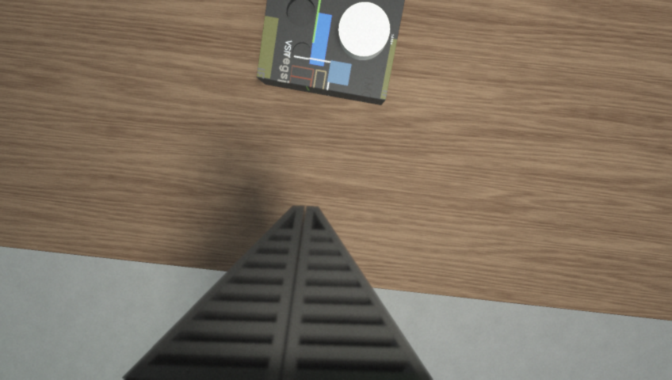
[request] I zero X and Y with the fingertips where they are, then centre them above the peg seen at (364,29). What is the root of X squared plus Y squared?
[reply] 0.157 m
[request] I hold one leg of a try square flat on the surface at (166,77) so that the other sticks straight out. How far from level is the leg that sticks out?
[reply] 90°
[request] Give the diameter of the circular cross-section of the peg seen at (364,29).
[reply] 0.054 m
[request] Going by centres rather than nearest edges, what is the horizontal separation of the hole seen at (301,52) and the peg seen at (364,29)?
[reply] 0.072 m
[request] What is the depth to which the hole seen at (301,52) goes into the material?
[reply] 0.003 m
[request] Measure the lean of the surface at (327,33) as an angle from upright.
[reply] 90°
